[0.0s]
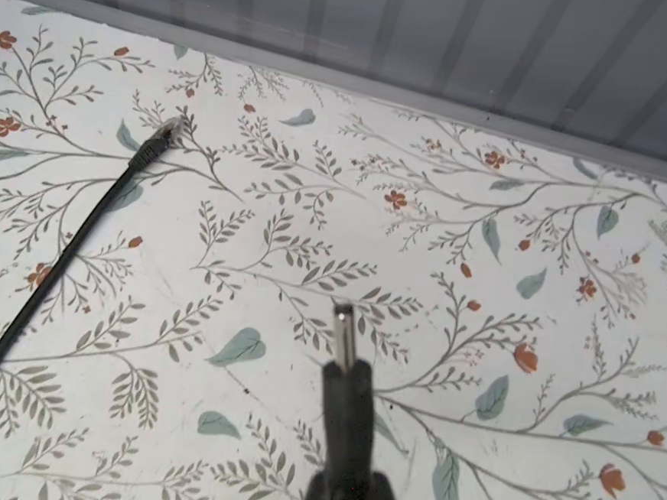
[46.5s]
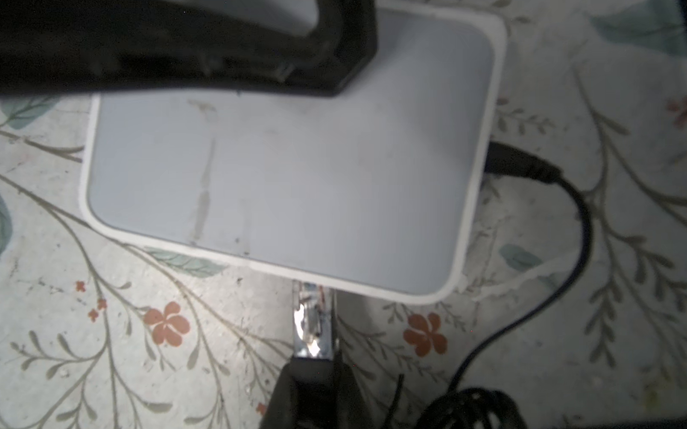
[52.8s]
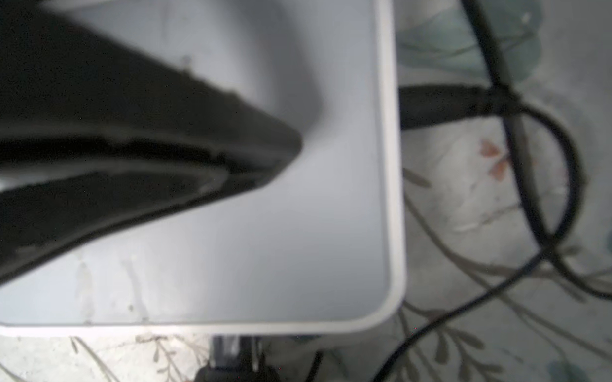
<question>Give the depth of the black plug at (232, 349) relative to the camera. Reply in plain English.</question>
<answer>It's roughly 7.6 cm from the lens.</answer>
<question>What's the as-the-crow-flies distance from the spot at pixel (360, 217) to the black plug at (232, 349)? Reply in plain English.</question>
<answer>That's roughly 4.2 cm.</answer>
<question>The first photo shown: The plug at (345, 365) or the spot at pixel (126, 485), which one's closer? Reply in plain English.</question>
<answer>Should be the plug at (345, 365).</answer>
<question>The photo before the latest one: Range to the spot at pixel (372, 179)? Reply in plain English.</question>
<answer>The spot at pixel (372, 179) sits about 7.6 cm away.</answer>
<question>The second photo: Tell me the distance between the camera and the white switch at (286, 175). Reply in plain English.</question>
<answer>7.4 cm or so.</answer>
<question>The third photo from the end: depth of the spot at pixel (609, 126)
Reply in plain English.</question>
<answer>Somewhere near 43.2 cm.</answer>
